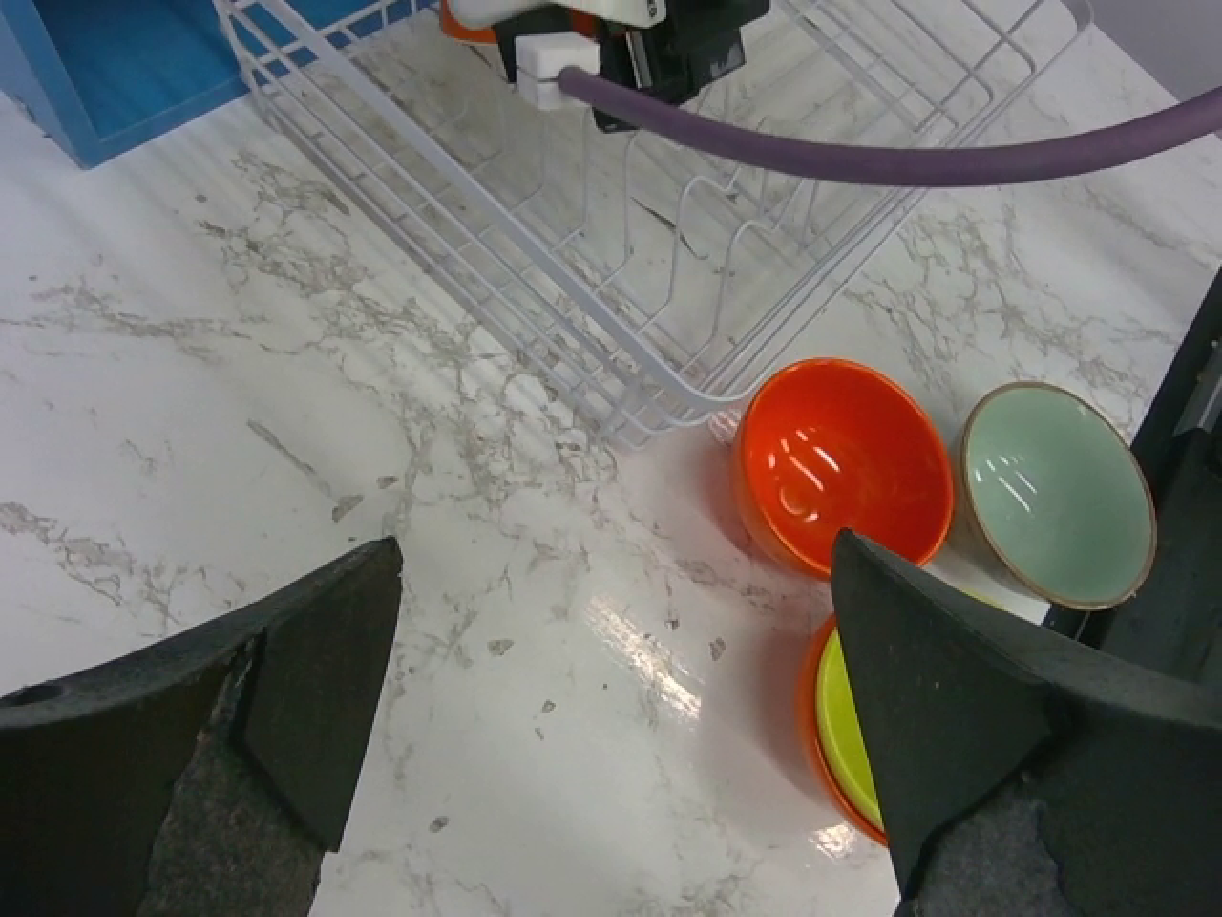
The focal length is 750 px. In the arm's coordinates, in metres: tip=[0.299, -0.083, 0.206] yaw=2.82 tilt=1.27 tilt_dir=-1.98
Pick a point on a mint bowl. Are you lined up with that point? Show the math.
Mint bowl: pixel (1056, 493)
Where the gripper would land, going straight down: (507, 668)
Offset right in the picture ≈ 0.295 m
Offset up in the picture ≈ 0.096 m
Picture right, in the arm's axes = (cos(yaw), sin(yaw)) = (cos(2.82), sin(2.82)) = (-0.949, 0.316)
Picture up, in the arm's axes = (-sin(yaw), cos(yaw)) = (-0.316, -0.949)
Move = offset right * picture right + offset up * picture up = 0.295 * (-0.949, 0.316) + 0.096 * (-0.316, -0.949) = (-0.310, 0.002) m
New position = tip + move = (0.299, -0.083) + (-0.310, 0.002) = (-0.011, -0.081) m
Length of the move = sqrt((-0.310)^2 + 0.002^2) = 0.310 m
Lined up (within 0.02 m)? 0.310 >= 0.02, so no
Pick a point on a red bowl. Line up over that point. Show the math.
Red bowl: pixel (844, 465)
Where the gripper would land, going straight down: (507, 668)
Offset right in the picture ≈ 0.167 m
Offset up in the picture ≈ 0.103 m
Picture right, in the arm's axes = (cos(yaw), sin(yaw)) = (cos(2.82), sin(2.82)) = (-0.949, 0.316)
Picture up, in the arm's axes = (-sin(yaw), cos(yaw)) = (-0.316, -0.949)
Move = offset right * picture right + offset up * picture up = 0.167 * (-0.949, 0.316) + 0.103 * (-0.316, -0.949) = (-0.191, -0.045) m
New position = tip + move = (0.299, -0.083) + (-0.191, -0.045) = (0.108, -0.128) m
Length of the move = sqrt((-0.191)^2 + (-0.045)^2) = 0.196 m
Lined up before moving (within 0.02 m)? 0.196 >= 0.02, so no
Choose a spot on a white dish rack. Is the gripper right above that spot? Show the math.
White dish rack: pixel (631, 289)
Where the gripper would land, going straight down: (507, 668)
Offset right in the picture ≈ 0.058 m
Offset up in the picture ≈ 0.205 m
Picture right, in the arm's axes = (cos(yaw), sin(yaw)) = (cos(2.82), sin(2.82)) = (-0.949, 0.316)
Picture up, in the arm's axes = (-sin(yaw), cos(yaw)) = (-0.316, -0.949)
Move = offset right * picture right + offset up * picture up = 0.058 * (-0.949, 0.316) + 0.205 * (-0.316, -0.949) = (-0.120, -0.176) m
New position = tip + move = (0.299, -0.083) + (-0.120, -0.176) = (0.179, -0.259) m
Length of the move = sqrt((-0.120)^2 + (-0.176)^2) = 0.213 m
Lined up (within 0.02 m)? 0.213 >= 0.02, so no
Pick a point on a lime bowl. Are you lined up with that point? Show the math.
Lime bowl: pixel (844, 736)
Where the gripper would land, going straight down: (507, 668)
Offset right in the picture ≈ 0.131 m
Offset up in the picture ≈ -0.030 m
Picture right, in the arm's axes = (cos(yaw), sin(yaw)) = (cos(2.82), sin(2.82)) = (-0.949, 0.316)
Picture up, in the arm's axes = (-sin(yaw), cos(yaw)) = (-0.316, -0.949)
Move = offset right * picture right + offset up * picture up = 0.131 * (-0.949, 0.316) + (-0.030) * (-0.316, -0.949) = (-0.115, 0.070) m
New position = tip + move = (0.299, -0.083) + (-0.115, 0.070) = (0.184, -0.013) m
Length of the move = sqrt((-0.115)^2 + 0.070^2) = 0.135 m
Lined up (within 0.02 m)? 0.135 >= 0.02, so no
